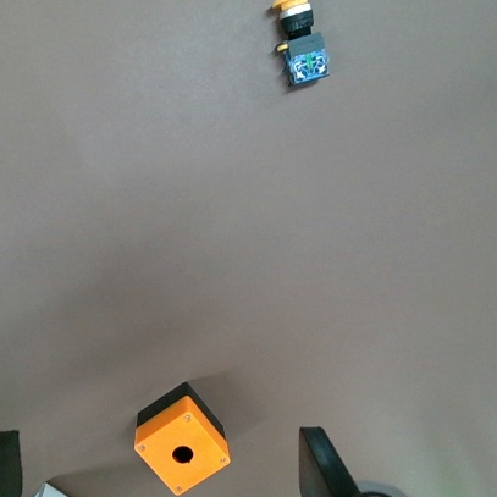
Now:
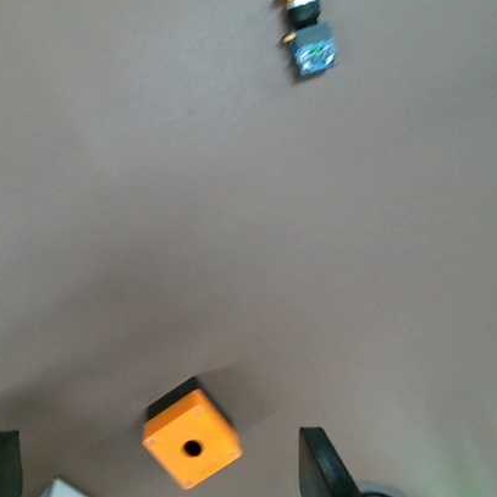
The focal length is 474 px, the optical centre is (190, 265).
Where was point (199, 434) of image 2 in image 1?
[190, 440]
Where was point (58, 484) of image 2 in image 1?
[48, 488]
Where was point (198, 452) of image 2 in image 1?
[188, 458]
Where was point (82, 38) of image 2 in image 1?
[77, 45]
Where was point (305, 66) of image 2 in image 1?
[299, 75]
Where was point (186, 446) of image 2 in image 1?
[176, 452]
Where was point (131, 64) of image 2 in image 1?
[125, 71]
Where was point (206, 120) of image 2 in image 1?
[200, 127]
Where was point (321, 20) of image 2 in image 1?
[314, 30]
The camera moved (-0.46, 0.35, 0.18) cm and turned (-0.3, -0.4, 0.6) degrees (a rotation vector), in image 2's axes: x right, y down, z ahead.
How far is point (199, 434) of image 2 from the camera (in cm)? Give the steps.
Same point in image 1: (190, 440)
Lens distortion: small
Corrected for the turn = (190, 440) rotated by (0.3, 0.4, -0.6) degrees = (195, 437)
Shift in x = 195 − 199 = -4 px, too small to triangulate
Depth ≈ 48.5 cm
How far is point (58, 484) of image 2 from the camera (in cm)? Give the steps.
Same point in image 1: (48, 488)
Lens distortion: small
Corrected for the turn = (48, 488) rotated by (0.3, 0.4, -0.6) degrees = (54, 486)
Shift in x = 54 − 58 = -4 px, too small to triangulate
Depth ≈ 55.1 cm
